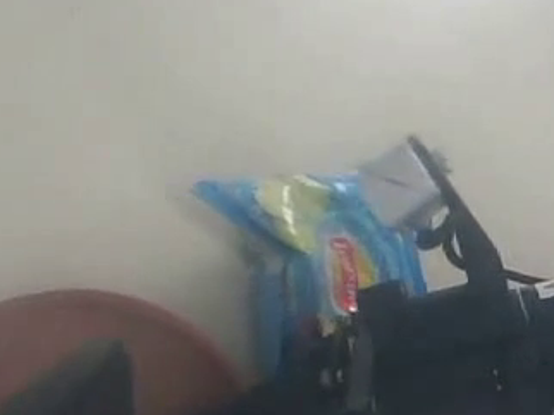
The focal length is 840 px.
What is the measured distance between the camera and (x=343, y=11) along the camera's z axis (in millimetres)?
526

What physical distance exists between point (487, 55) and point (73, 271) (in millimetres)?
329

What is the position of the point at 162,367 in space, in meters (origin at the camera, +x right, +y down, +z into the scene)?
(-0.049, 0.069, 0.376)

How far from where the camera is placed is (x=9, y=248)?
378 mm

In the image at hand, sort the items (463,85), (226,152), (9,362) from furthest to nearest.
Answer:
(463,85)
(226,152)
(9,362)

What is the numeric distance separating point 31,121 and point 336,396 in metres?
0.205

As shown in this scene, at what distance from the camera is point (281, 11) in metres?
0.502

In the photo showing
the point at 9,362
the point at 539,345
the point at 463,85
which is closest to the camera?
the point at 539,345

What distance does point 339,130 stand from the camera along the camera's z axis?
0.488m

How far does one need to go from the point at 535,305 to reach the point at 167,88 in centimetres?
23.6

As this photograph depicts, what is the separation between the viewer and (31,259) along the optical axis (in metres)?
0.381

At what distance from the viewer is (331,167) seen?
1.554ft

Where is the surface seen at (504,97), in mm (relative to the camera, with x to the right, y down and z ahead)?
(156, -75, 567)

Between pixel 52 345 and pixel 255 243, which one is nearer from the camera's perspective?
pixel 52 345

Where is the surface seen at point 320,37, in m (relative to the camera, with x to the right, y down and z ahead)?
(0.026, -0.103, 0.508)

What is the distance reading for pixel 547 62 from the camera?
605 mm

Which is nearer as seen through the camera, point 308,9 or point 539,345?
point 539,345

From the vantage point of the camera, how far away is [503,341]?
279mm

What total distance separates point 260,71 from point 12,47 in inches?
5.15

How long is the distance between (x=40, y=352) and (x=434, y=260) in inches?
9.15

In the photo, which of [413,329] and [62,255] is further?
[62,255]

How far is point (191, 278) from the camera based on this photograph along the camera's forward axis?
16.18 inches

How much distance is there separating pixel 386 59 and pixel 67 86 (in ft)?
0.665
